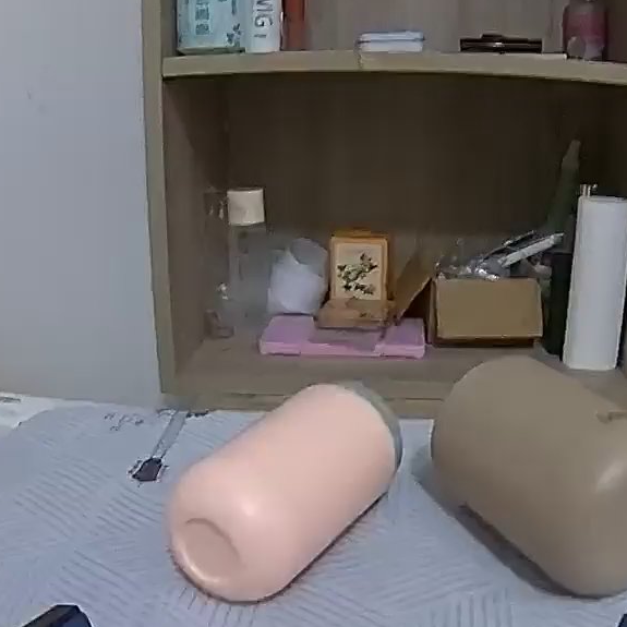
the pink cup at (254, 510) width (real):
58 mm
